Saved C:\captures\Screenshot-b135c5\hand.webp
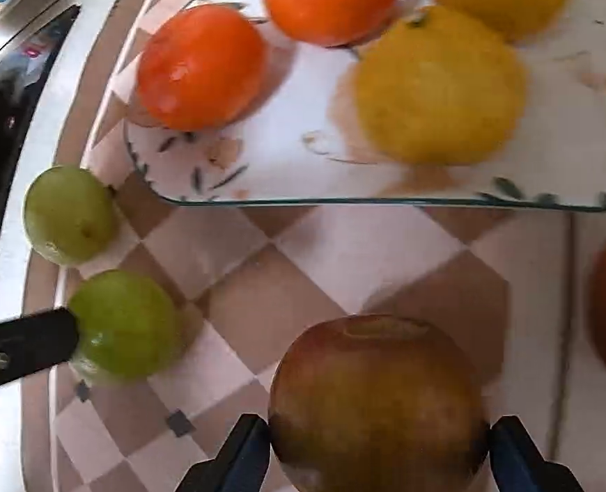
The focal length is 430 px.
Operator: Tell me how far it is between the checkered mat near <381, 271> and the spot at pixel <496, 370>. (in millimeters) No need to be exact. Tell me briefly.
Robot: Around 58 mm, point to point.
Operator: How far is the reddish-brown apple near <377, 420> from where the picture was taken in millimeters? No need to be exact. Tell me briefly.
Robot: Depth: 85 mm.
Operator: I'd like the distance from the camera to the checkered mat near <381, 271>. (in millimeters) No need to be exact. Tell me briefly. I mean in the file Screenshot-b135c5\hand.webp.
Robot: It's about 164 mm away.
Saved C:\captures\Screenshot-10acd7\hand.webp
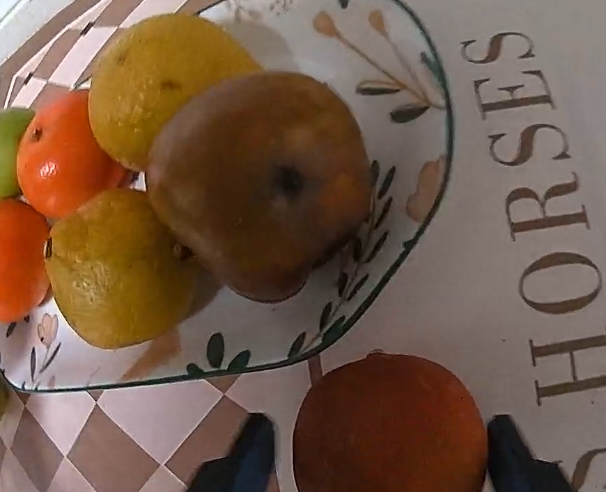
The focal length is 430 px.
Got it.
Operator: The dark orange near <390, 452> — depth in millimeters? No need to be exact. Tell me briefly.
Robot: Roughly 84 mm.
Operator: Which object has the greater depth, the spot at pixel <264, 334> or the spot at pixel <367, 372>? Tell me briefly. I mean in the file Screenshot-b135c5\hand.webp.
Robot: The spot at pixel <264, 334> is deeper.
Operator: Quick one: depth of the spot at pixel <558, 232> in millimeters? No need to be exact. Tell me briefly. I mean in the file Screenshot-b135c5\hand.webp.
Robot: The spot at pixel <558, 232> sits about 139 mm away.
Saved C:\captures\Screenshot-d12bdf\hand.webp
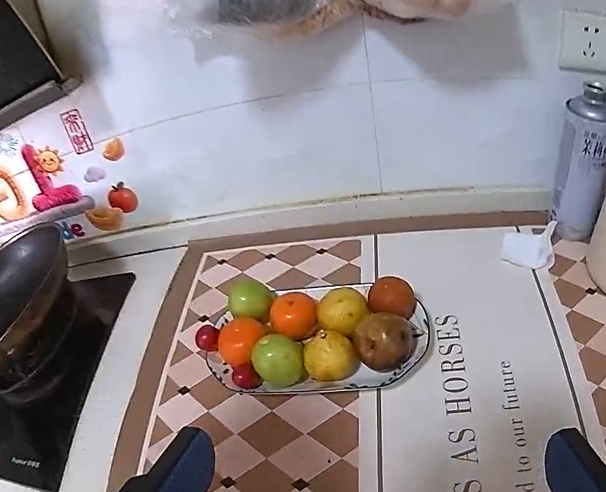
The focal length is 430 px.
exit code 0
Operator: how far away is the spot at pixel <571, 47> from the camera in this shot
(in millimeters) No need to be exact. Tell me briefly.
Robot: Roughly 454 mm.
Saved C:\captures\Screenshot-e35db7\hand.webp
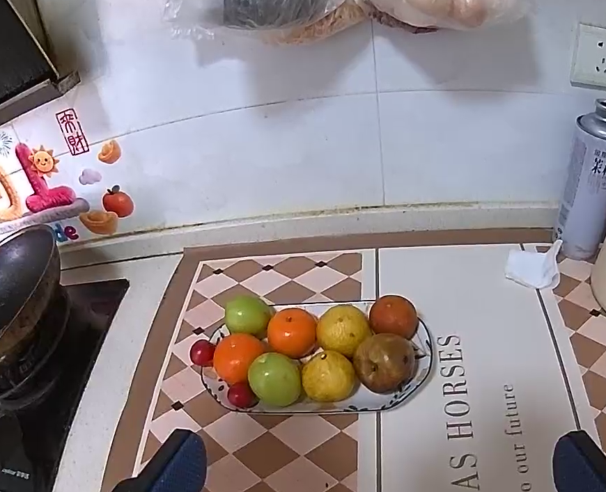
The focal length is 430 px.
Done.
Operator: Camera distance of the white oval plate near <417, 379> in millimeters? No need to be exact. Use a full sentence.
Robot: The camera is 434 mm from the white oval plate near <417, 379>.
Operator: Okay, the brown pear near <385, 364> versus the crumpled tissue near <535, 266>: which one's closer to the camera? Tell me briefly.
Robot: The brown pear is closest.
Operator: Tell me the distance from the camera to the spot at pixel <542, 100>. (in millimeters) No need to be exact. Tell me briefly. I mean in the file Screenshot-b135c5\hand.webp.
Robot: Roughly 145 mm.
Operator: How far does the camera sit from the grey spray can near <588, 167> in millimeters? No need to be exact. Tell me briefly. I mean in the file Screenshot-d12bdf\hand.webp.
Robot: Somewhere near 484 mm.
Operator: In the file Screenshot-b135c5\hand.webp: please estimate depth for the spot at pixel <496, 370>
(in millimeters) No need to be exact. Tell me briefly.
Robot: Somewhere near 137 mm.
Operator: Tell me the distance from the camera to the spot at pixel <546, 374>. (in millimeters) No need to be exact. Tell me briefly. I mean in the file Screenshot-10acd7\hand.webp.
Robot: Its depth is about 114 mm.
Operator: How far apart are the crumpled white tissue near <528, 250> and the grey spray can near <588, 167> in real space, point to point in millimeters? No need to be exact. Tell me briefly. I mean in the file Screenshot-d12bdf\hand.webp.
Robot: 152 mm or so.
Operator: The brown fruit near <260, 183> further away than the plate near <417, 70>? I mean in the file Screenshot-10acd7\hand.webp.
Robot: No
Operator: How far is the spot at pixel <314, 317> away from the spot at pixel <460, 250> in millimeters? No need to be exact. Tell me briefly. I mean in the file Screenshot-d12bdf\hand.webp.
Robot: Somewhere around 247 mm.
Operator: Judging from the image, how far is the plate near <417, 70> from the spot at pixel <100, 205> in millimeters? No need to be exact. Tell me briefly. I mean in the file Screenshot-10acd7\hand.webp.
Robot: Straight line: 107 mm.
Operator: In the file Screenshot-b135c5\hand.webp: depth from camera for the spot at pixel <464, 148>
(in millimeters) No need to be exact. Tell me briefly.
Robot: 123 mm.
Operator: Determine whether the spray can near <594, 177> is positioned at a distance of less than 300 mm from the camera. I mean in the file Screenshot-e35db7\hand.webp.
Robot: No
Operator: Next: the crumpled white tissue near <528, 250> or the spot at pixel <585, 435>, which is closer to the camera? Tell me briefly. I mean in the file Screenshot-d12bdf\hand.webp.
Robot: Pretty sure it's the spot at pixel <585, 435>.
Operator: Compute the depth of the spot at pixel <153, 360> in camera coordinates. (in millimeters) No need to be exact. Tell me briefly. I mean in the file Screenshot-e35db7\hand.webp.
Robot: It's 557 mm away.
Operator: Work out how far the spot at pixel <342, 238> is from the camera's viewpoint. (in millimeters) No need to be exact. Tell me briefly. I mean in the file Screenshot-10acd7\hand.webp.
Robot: Approximately 103 mm.
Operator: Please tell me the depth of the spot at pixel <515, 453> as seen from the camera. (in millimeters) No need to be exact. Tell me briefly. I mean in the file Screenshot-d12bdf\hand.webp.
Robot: Somewhere near 356 mm.
